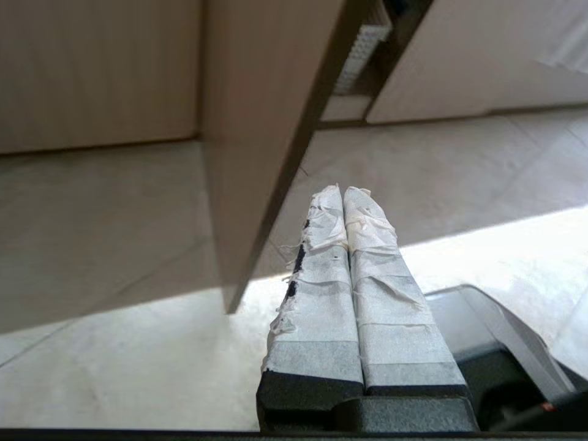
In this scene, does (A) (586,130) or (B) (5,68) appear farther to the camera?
(A) (586,130)

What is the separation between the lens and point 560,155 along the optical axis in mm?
1228

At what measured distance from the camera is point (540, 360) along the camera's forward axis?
588 millimetres

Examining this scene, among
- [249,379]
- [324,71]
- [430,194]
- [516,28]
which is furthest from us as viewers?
[430,194]

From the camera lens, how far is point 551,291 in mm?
971

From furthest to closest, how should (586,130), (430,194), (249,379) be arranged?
(586,130)
(430,194)
(249,379)

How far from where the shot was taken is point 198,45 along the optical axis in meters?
0.66

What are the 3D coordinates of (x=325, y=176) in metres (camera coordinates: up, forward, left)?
(0.107, 0.971, -0.078)

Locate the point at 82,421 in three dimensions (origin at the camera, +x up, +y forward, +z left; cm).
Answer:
(-31.7, 63.1, 33.4)

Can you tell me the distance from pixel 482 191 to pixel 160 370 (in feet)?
2.98

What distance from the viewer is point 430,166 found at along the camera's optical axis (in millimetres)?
1069

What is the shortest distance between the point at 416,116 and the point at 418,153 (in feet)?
0.33

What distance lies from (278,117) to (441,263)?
75.9cm

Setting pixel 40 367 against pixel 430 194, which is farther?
pixel 430 194

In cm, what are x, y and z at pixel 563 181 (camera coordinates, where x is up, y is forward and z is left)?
(11.9, 117.6, -82.4)

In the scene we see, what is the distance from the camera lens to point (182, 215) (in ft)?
2.74

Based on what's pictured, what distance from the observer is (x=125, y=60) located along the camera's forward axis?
0.65 meters

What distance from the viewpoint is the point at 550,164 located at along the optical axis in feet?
3.93

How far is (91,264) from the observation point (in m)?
0.75

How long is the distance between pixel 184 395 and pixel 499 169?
1.01 m

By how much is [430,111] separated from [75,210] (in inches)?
34.79

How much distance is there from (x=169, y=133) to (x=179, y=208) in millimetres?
157

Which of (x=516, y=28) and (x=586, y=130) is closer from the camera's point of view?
(x=516, y=28)
